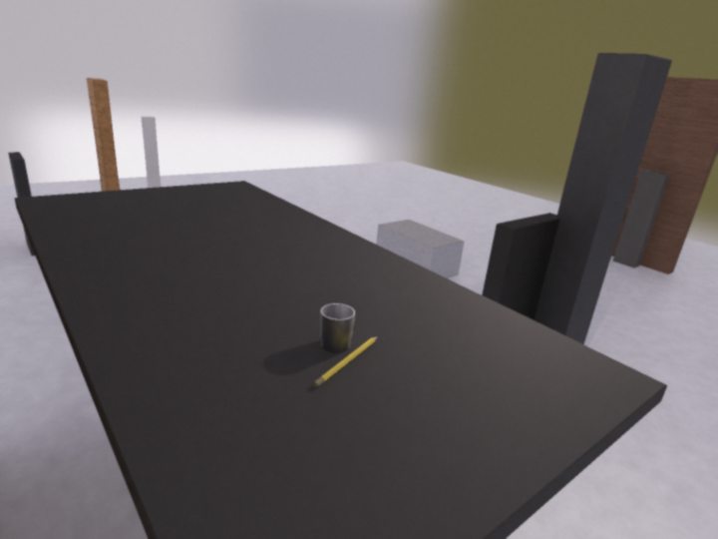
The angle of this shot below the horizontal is 23°.
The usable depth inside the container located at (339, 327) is 4.9 cm.
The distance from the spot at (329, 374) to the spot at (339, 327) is 6.6 cm.
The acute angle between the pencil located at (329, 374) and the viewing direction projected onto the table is 31°.
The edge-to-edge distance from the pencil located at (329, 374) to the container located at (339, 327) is 1.2 cm.
